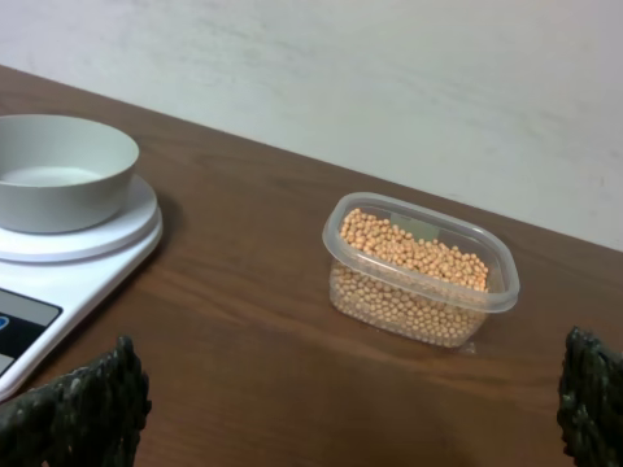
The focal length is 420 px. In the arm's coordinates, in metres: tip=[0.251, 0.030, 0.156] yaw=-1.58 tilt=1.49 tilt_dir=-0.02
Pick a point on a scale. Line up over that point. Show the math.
Scale: pixel (21, 283)
Where the gripper would land: below the image
Gap right in the image ≈ -0.192 m
Gap up in the image ≈ 0.158 m
Image right, in the arm's axes = (cos(yaw), sin(yaw)) = (cos(-1.58), sin(-1.58)) = (-0.009, -1.000)
Image up, in the arm's axes = (-sin(yaw), cos(yaw)) = (1.000, -0.009)
Move = gap right × image right + gap up × image up = -0.192 × (-0.009, -1.000) + 0.158 × (1.000, -0.009) = (0.160, 0.191) m
New position = tip + move = (0.251, 0.030) + (0.160, 0.191) = (0.411, 0.221) m
Length of the move = √(0.160² + 0.191²) = 0.249 m
Already lined up (within 0.02 m)? 0.249 ≥ 0.02, so no
